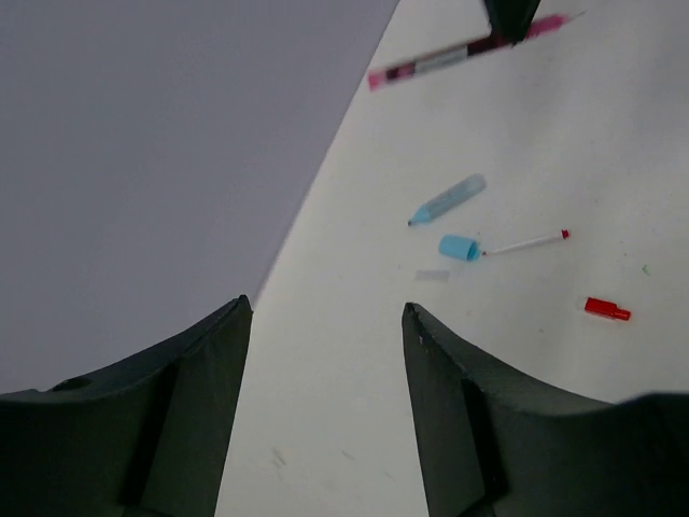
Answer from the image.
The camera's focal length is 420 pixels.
- Which border of the frame, left or right, lies nearest the blue cap near (463,248)? Answer in JSON.
- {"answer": "right"}
- Consider two statements: the red cap near (601,307) is to the right of the blue cap near (463,248), and the red cap near (601,307) is to the left of the blue cap near (463,248). Which statement holds, the first claim or the second claim? Answer in JSON.
- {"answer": "the first claim"}
- With the camera turning rightward, would whatever is at the centre of the current view leave the shot later or earlier than the red cap near (601,307)? Answer in JSON.
- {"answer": "earlier"}
